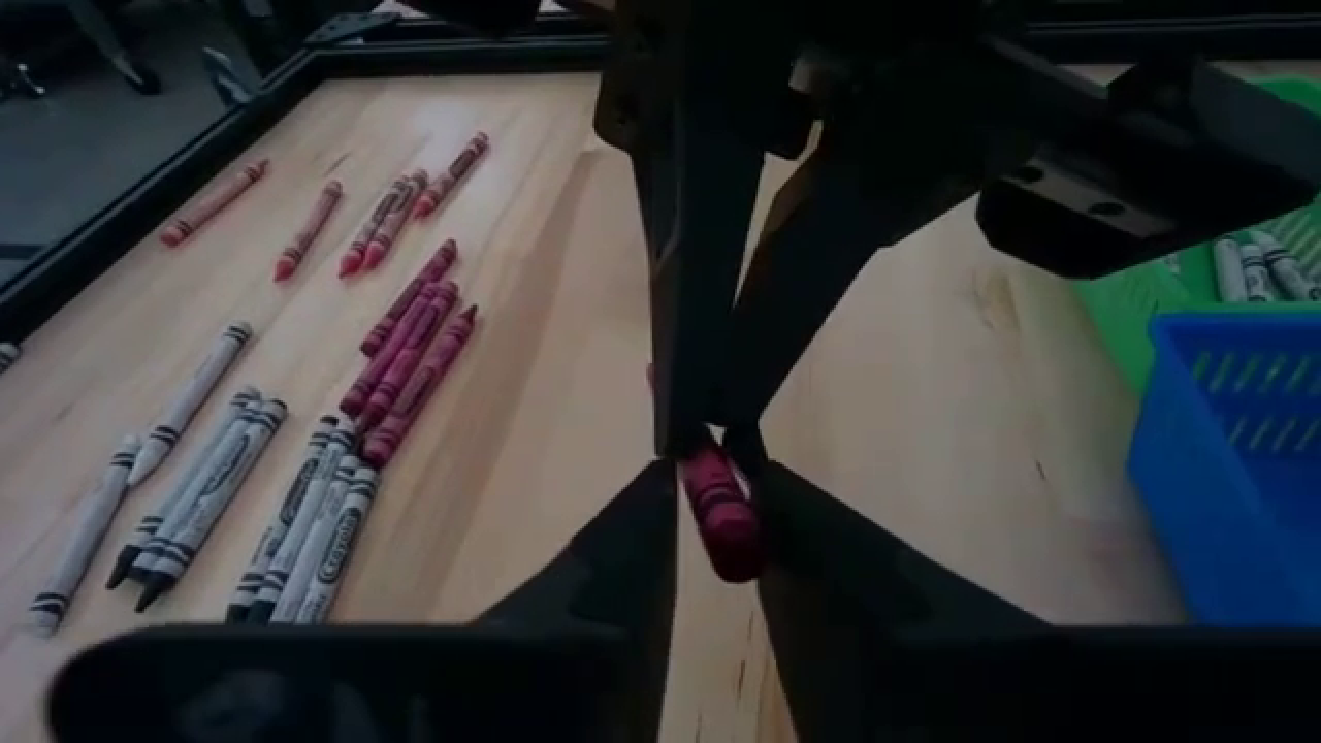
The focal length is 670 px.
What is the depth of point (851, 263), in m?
0.115
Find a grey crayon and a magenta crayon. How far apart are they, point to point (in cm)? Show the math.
Grey crayon: at (104, 502), depth ~ 25.3 cm
Magenta crayon: at (387, 436), depth ~ 26.3 cm
Offset in the image plane ~ 10.8 cm
Depth offset = 26.3 - 25.3 = 1.0 cm
Total distance = sqrt(offset in the image plane**2 + depth offset**2) = sqrt(10.8**2 + 1.0**2) = 10.8 cm
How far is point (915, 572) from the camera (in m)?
0.068
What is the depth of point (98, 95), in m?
2.862
